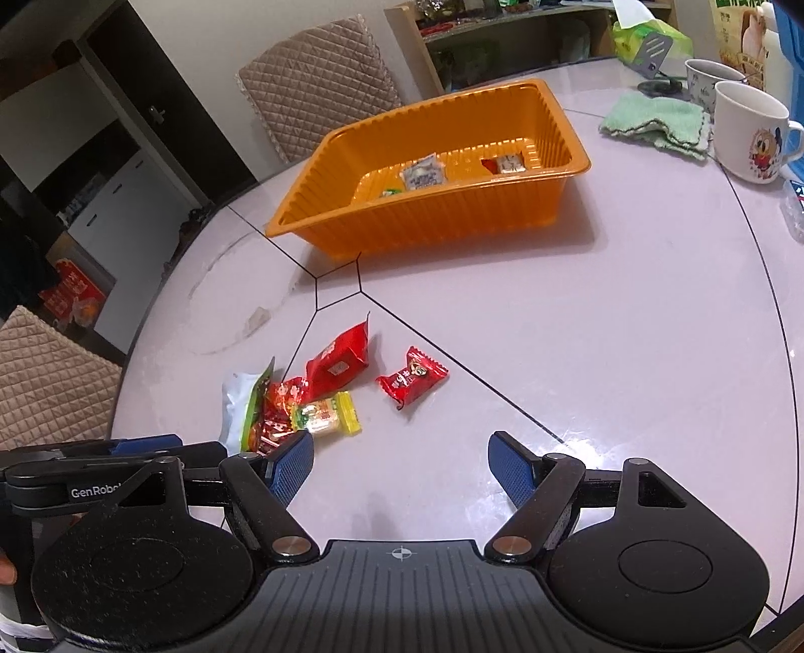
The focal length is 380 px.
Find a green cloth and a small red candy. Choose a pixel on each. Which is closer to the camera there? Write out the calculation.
Green cloth: at (674, 125), depth ≈ 26.3 cm
Small red candy: at (422, 372), depth ≈ 23.9 cm
Depths: 23.9 < 26.3
Closer: small red candy
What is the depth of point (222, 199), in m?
2.842
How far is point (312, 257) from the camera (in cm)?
38.9
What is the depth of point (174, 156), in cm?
247.5
